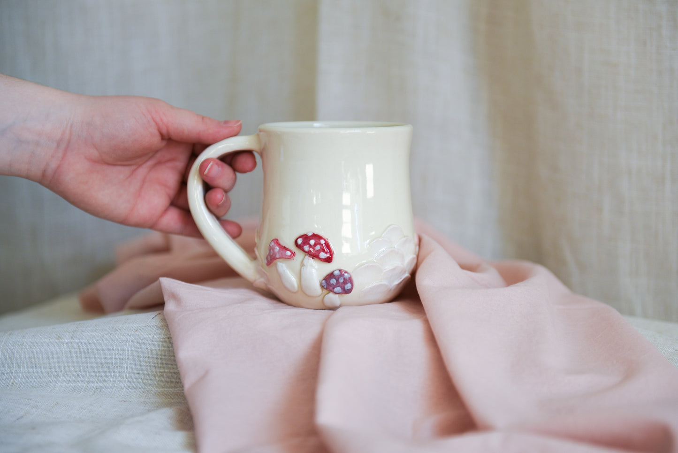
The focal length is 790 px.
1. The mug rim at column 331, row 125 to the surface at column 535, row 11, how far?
about 0.165 m
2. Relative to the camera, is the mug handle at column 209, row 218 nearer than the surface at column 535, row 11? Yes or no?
yes
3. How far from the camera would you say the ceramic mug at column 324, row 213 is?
about 0.391 m
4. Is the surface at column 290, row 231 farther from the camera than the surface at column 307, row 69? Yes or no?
no
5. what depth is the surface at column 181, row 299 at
about 0.402 m
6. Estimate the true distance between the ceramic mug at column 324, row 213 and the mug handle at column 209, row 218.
about 0.074 m
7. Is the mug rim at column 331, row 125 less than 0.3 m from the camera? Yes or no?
no
